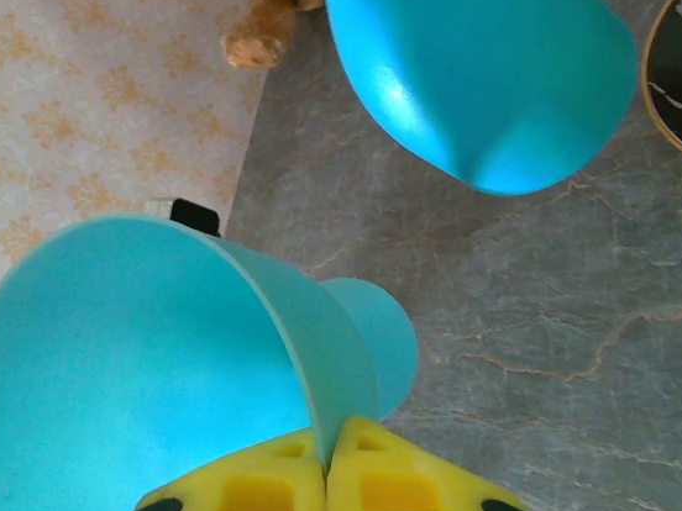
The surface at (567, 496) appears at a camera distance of 29 centimeters.
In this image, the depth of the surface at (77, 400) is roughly 13 centimeters.
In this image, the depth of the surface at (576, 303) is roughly 31 centimeters.
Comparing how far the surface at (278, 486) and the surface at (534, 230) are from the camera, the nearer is the surface at (278, 486).
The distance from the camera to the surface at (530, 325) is 33 centimeters.
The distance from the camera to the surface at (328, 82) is 55 centimeters.
